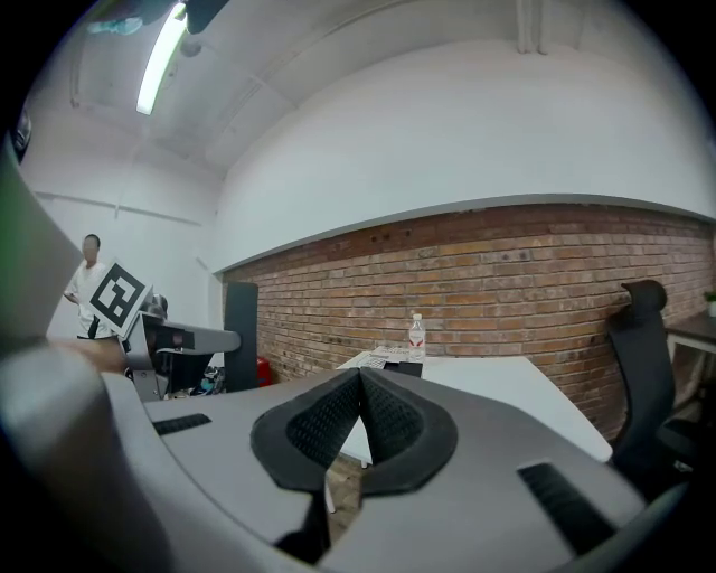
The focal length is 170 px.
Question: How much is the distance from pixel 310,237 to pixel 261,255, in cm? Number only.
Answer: 63.8

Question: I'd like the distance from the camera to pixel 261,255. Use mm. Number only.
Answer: 1340

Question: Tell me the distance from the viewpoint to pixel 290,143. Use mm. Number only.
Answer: 1223

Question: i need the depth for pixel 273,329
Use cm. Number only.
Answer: 134.9

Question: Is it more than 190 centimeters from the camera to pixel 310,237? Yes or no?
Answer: no

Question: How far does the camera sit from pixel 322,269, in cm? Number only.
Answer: 110.8

